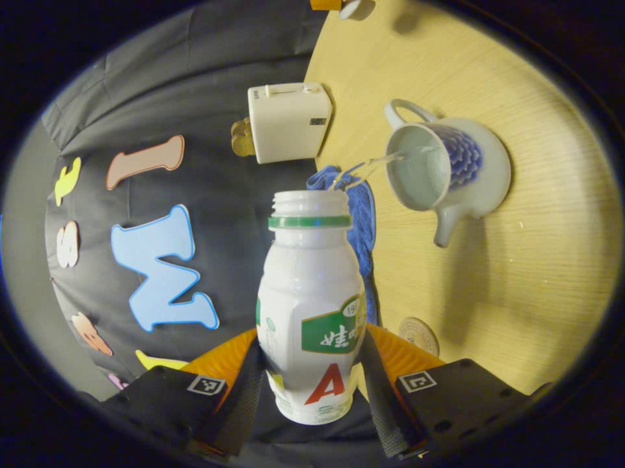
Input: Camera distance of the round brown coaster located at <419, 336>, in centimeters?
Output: approximately 23.1 centimeters
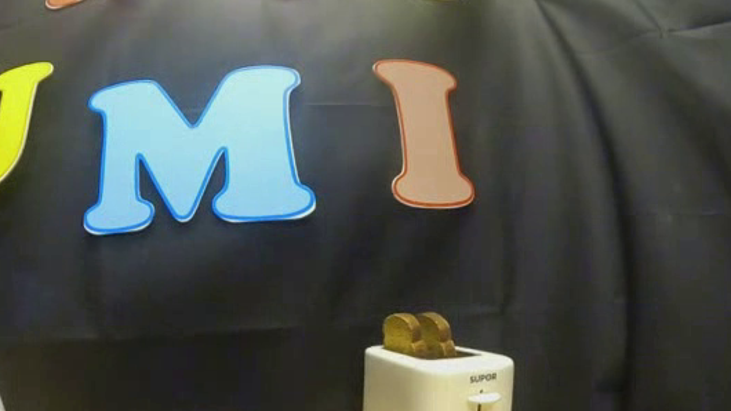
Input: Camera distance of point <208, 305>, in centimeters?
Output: approximately 61.4 centimeters
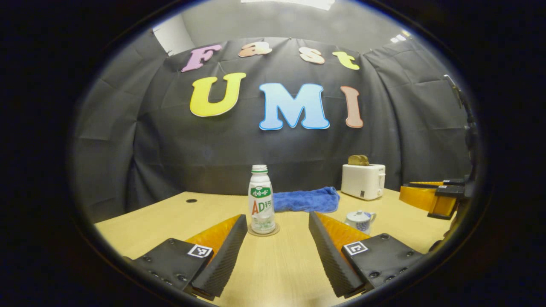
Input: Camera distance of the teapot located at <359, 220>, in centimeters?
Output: approximately 21.1 centimeters
